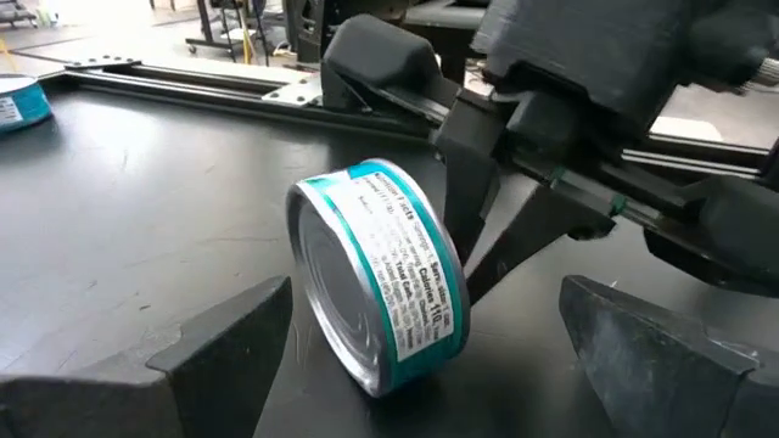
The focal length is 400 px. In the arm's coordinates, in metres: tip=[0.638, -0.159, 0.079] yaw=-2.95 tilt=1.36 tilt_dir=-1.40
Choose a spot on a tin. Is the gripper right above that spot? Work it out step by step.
Tin: pixel (380, 292)
Where the gripper would land: (418, 359)
Offset right in the image ≈ -0.014 m
Offset up in the image ≈ 0.004 m
Image right, in the arm's axes = (cos(yaw), sin(yaw)) = (cos(-2.95), sin(-2.95)) = (-0.982, -0.190)
Image up, in the arm's axes = (-sin(yaw), cos(yaw)) = (0.190, -0.982)
Move = offset right × image right + offset up × image up = -0.014 × (-0.982, -0.190) + 0.004 × (0.190, -0.982) = (0.015, -0.001) m
Goal = tip + move = (0.638, -0.159) + (0.015, -0.001) = (0.653, -0.160) m
Length of the move = √(0.015² + (-0.001)²) = 0.015 m
Lined up (within 0.02 m)? 0.015 < 0.02, so yes
